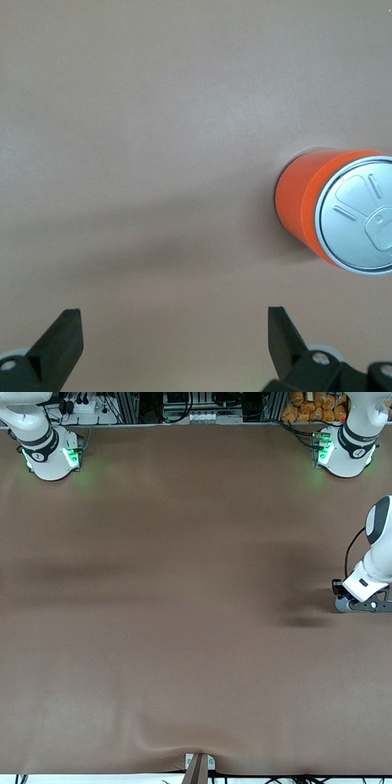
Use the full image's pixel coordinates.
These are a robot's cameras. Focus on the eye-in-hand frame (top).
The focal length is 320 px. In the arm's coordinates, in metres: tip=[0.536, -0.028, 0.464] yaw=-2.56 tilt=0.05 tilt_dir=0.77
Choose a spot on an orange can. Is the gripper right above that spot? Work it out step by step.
Orange can: pixel (357, 214)
Going straight down, the gripper lands at: (200, 197)
Offset right in the image ≈ 0.215 m
Offset up in the image ≈ 0.002 m
Image right, in the arm's axes = (cos(yaw), sin(yaw)) = (cos(-2.56), sin(-2.56)) = (-0.836, -0.549)
Image up, in the arm's axes = (-sin(yaw), cos(yaw)) = (0.549, -0.836)
Move = offset right × image right + offset up × image up = 0.215 × (-0.836, -0.549) + 0.002 × (0.549, -0.836) = (-0.179, -0.120) m
Goal = tip + move = (0.536, -0.028) + (-0.179, -0.120) = (0.357, -0.148) m
Distance to move = √((-0.179)² + (-0.120)²) = 0.216 m
Lined up (within 0.02 m)? 0.216 ≥ 0.02, so no
